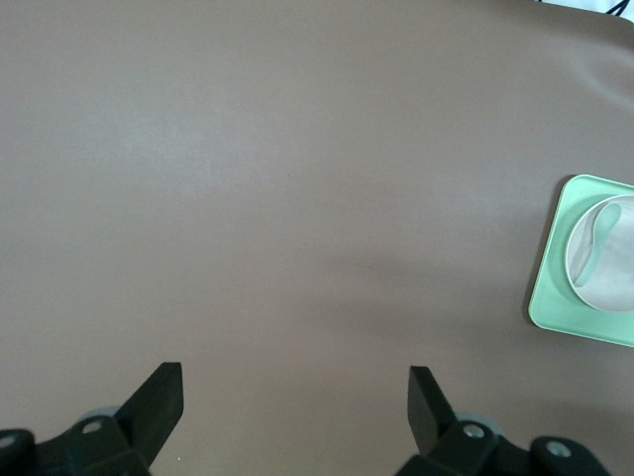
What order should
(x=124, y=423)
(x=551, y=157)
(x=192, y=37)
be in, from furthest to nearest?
1. (x=551, y=157)
2. (x=192, y=37)
3. (x=124, y=423)

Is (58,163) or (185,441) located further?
(185,441)

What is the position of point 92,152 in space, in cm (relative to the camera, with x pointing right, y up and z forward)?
(-35.3, 13.9, 59.0)

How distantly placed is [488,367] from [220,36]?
701mm

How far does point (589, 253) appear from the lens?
2.103ft

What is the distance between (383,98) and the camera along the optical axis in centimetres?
60.9

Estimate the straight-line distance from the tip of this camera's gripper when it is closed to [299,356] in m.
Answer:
0.496

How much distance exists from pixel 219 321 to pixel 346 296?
0.212 m

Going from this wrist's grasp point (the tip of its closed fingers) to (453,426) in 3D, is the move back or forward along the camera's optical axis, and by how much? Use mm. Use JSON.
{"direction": "back", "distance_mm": 56}

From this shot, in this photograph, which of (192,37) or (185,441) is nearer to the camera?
(192,37)

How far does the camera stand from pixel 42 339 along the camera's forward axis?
0.614m

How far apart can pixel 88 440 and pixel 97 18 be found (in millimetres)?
670

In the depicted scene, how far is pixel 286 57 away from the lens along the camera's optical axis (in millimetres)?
594

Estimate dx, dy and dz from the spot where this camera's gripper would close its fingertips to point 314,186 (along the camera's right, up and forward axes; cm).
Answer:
(0.1, 15.1, 45.2)

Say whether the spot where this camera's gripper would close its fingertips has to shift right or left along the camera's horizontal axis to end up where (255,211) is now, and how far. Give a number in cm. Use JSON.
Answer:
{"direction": "left", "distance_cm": 9.4}

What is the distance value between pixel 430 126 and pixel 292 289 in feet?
1.133

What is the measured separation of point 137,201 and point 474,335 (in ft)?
1.966

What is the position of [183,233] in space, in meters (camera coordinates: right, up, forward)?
(-0.217, 0.014, 0.611)

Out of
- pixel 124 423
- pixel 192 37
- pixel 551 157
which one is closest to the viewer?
pixel 124 423

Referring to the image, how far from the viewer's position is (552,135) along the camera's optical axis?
0.631 m

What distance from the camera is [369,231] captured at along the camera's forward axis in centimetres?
62.9

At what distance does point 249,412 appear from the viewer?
0.647m

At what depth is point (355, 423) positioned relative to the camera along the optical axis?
0.661 m

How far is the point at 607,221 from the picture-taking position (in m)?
0.634

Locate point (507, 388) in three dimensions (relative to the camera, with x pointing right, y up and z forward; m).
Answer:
(0.331, -0.257, 0.672)

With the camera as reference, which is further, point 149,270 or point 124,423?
point 149,270

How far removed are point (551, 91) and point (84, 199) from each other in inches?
30.30
